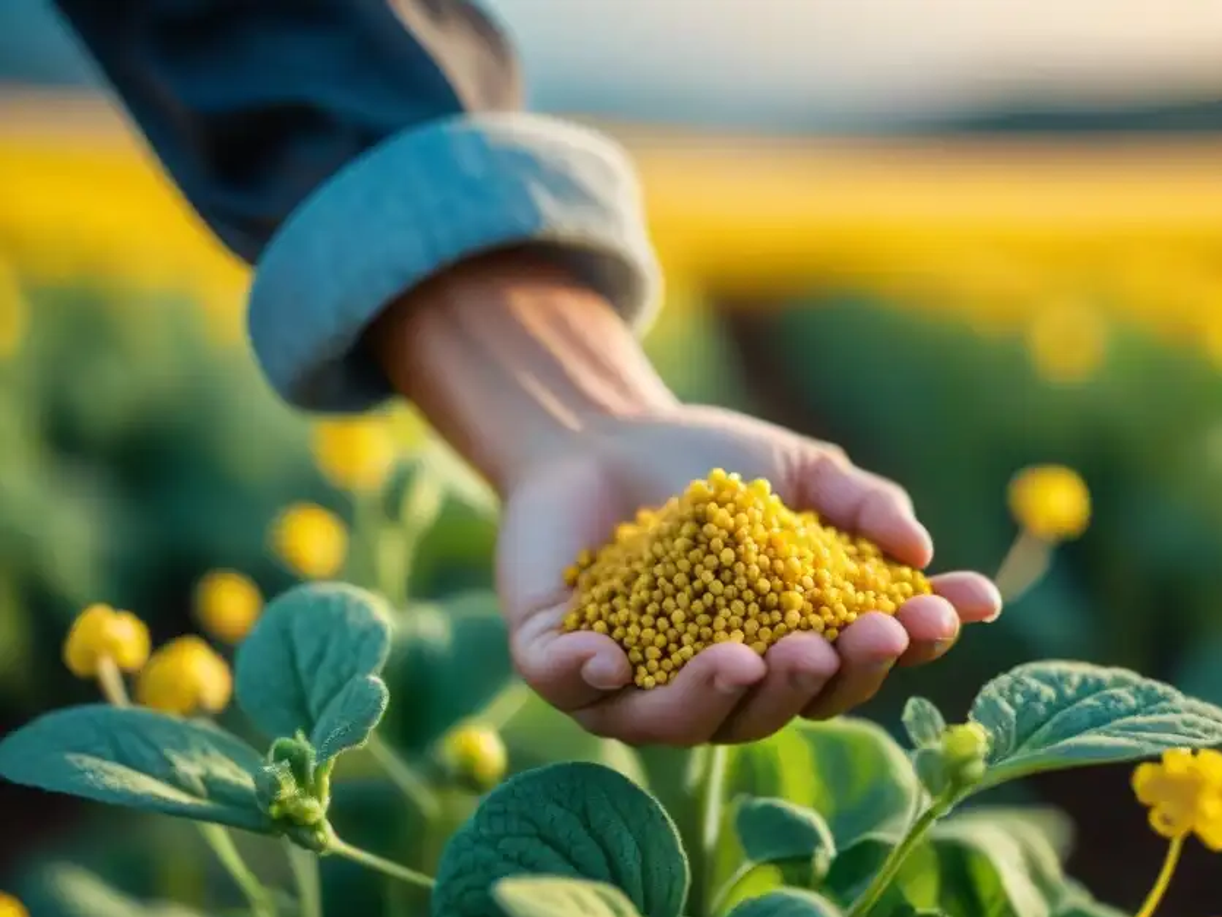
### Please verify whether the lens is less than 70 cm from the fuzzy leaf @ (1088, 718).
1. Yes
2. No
1.

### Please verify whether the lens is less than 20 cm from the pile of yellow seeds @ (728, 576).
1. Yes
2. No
2.

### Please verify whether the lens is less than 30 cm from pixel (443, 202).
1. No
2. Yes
1.

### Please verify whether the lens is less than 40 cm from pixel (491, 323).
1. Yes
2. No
2.

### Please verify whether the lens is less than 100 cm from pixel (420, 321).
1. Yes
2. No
1.

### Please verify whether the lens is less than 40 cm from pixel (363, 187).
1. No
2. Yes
1.

